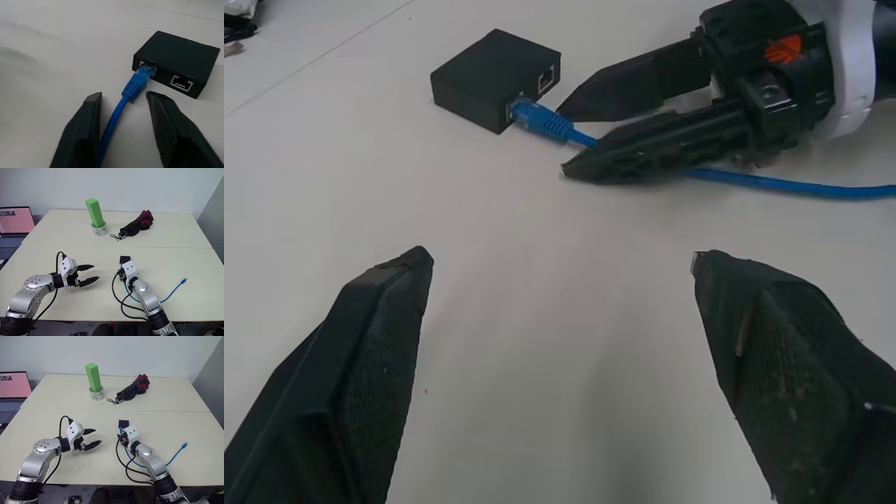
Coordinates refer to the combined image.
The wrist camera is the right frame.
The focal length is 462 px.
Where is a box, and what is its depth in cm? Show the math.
Position in the image: (490, 74)
Edge pixels: (453, 113), (534, 43)
Size in pixels = sqrt((534 - 453)^2 + (113 - 43)^2) = 107 px
Actual size ≈ 5.9 cm
Distance from the camera = focal length * actual size / size in pixels = 462 * 5.9 / 107 = 25.5 cm
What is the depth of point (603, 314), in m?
0.17
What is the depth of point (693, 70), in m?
0.21
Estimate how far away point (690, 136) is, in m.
0.18
